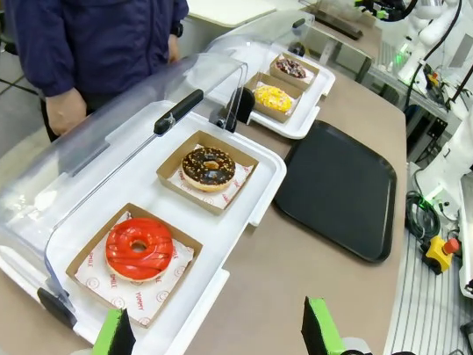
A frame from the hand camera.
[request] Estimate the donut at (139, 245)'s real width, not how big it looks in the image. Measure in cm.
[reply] Width-wise, the donut at (139, 245) comes in at 9.1 cm.
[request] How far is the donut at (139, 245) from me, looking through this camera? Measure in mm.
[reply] The donut at (139, 245) appears at a camera distance of 438 mm.
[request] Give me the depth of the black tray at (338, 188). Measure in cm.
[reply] The distance between the lens and the black tray at (338, 188) is 61.8 cm.
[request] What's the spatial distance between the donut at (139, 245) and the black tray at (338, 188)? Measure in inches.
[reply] The distance of the donut at (139, 245) from the black tray at (338, 188) is about 16.7 in.
